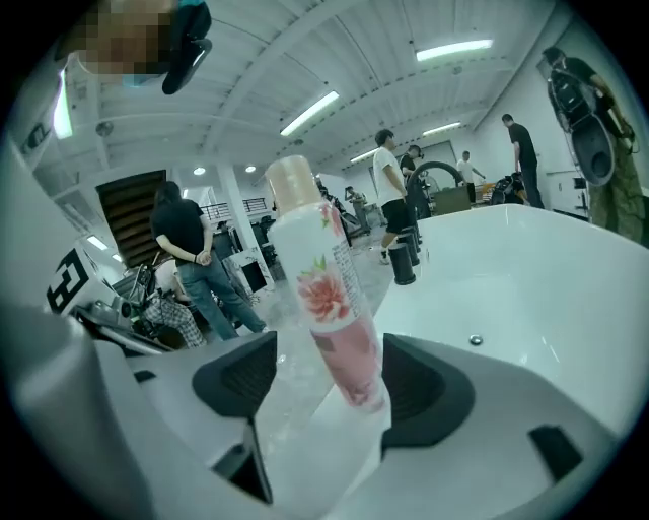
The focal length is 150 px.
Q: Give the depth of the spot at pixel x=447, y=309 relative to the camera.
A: approximately 0.7 feet
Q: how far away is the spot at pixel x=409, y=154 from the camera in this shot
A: approximately 7.1 feet
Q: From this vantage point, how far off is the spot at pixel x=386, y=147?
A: approximately 5.0 feet
